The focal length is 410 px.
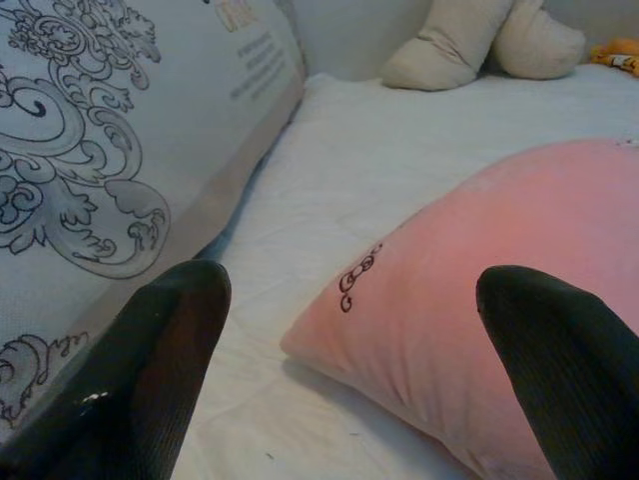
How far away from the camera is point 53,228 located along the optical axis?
0.872 ft

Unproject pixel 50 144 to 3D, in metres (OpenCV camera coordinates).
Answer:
(-0.187, -0.065, 0.281)

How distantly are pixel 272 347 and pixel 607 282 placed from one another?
0.840 ft

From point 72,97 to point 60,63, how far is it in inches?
1.09

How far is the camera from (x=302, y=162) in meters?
0.71

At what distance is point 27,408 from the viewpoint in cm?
23.0

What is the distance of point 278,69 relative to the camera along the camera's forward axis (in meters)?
0.79

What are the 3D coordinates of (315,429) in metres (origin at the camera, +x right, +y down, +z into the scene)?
(-0.005, 0.138, 0.299)

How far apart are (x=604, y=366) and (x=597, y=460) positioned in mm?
15

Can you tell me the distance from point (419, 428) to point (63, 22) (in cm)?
40.4

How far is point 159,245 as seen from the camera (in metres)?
0.35

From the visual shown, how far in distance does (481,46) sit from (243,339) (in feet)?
3.17

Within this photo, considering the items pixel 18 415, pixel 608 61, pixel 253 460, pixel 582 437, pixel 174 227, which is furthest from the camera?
pixel 608 61

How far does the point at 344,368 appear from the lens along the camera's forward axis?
29.5 centimetres

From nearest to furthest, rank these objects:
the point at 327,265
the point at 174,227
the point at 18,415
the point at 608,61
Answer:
1. the point at 18,415
2. the point at 174,227
3. the point at 327,265
4. the point at 608,61

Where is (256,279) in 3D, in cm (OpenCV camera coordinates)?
(-7.2, 4.3, 44.6)

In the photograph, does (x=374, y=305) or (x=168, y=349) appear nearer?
(x=168, y=349)

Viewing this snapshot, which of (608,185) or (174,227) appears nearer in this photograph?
(608,185)

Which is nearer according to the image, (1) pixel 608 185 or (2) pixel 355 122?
(1) pixel 608 185

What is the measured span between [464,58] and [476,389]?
98.8cm

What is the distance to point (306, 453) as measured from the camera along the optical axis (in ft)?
0.94

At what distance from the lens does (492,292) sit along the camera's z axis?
9.8 cm

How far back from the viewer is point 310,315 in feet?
1.06
